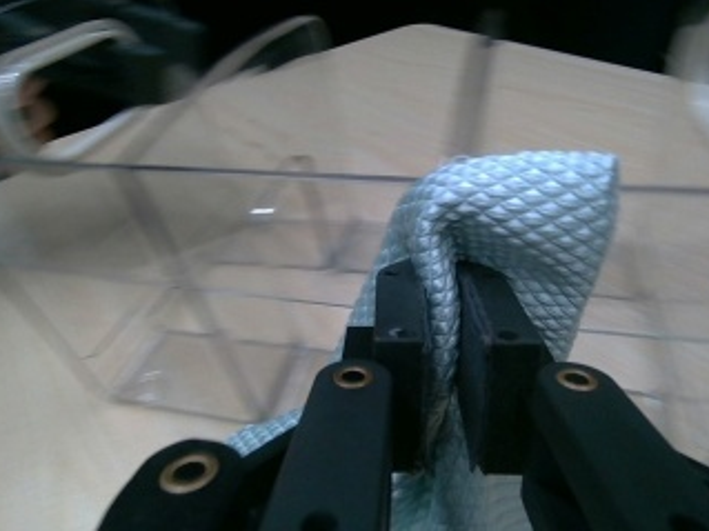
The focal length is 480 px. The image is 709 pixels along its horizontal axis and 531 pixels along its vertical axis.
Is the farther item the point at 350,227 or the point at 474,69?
the point at 474,69

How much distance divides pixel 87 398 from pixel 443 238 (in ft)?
0.68

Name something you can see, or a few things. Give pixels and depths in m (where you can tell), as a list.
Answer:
- clear wall [194, 274]
- cloth [518, 207]: 0.086 m

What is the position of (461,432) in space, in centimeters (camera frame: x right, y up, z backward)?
(2.0, -3.1, -8.7)

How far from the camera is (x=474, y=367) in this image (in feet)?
0.25

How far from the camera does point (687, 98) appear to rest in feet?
1.27

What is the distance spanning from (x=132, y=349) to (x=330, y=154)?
209 millimetres

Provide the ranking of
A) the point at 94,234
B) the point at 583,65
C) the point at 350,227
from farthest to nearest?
the point at 583,65 > the point at 94,234 > the point at 350,227

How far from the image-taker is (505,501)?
8.3cm

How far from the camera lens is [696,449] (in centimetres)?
16.9

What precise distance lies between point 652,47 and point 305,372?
1659 millimetres

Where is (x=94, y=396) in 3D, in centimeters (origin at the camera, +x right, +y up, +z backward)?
(-11.9, -6.0, -23.0)

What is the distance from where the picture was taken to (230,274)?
0.936ft

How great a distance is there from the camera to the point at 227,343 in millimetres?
245

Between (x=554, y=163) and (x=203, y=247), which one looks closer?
(x=554, y=163)

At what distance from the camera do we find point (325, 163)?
375 millimetres

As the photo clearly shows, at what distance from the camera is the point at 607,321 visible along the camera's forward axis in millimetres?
221

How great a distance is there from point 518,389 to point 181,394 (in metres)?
0.19
